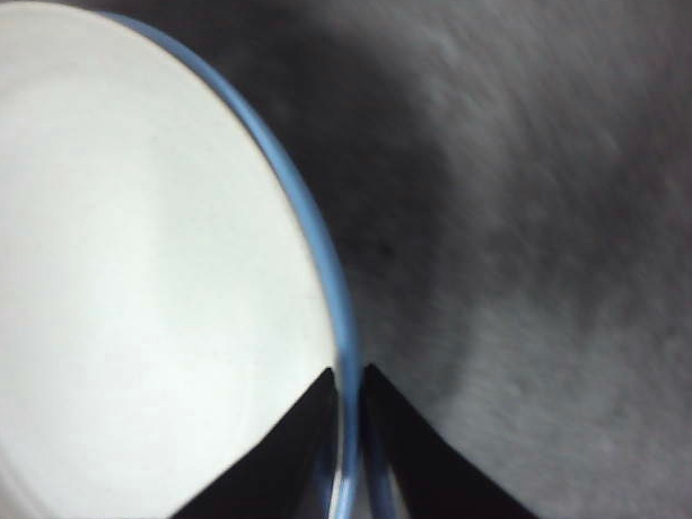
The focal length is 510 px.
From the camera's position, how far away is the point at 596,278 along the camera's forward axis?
133 millimetres

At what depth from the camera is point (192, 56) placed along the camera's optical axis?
0.145m

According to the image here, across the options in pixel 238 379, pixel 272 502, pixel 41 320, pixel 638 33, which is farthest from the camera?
pixel 41 320

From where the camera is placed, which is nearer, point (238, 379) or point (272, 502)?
point (272, 502)

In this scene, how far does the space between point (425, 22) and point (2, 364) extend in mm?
186

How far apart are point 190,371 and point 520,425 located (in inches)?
4.00

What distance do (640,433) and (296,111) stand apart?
134 mm

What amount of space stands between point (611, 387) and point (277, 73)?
13.3cm

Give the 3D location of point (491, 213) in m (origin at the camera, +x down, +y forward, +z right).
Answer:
(-0.013, 0.142, 0.041)

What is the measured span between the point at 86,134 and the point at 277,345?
0.089 meters

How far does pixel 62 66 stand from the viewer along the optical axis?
0.493ft

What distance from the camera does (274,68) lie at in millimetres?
162

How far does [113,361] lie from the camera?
0.172m

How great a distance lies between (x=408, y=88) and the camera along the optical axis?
146mm

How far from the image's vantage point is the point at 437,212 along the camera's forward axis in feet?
0.484

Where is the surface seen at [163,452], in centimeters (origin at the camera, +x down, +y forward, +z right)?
(6.3, 16.7, -6.0)

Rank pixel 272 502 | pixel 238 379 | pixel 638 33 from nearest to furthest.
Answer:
1. pixel 272 502
2. pixel 638 33
3. pixel 238 379

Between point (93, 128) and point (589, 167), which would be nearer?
point (589, 167)

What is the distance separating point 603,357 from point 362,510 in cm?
8.1

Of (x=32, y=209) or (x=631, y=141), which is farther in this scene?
(x=32, y=209)

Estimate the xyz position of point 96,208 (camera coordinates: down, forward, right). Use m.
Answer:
(-0.017, 0.165, -0.080)

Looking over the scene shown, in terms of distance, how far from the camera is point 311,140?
16.0 cm

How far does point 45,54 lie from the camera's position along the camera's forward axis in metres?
0.150
